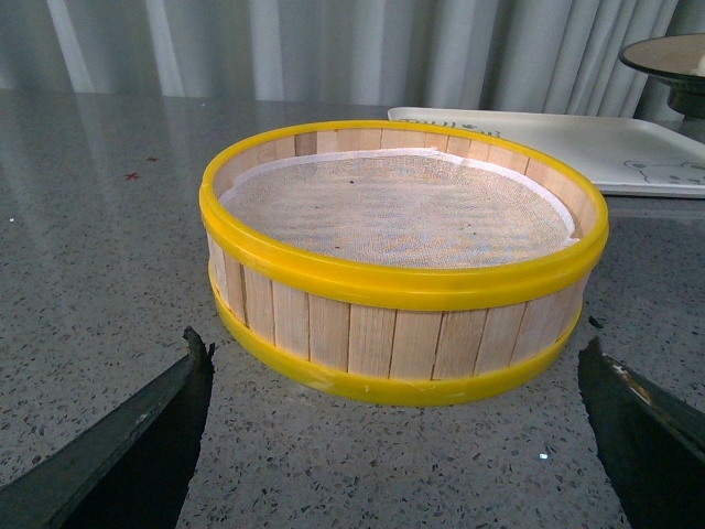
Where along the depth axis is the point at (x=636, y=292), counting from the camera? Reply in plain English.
The range from the camera to the point at (x=636, y=292) is 27.9 cm.

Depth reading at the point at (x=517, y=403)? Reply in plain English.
Looking through the camera, the point at (x=517, y=403) is about 19.7 cm away.

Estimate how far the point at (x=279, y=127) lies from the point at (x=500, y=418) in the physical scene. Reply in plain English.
Between the point at (x=500, y=418) and the point at (x=279, y=127), the distance is 49.7 cm.

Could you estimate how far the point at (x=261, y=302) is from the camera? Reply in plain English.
Looking through the camera, the point at (x=261, y=302) is about 19.1 cm away.

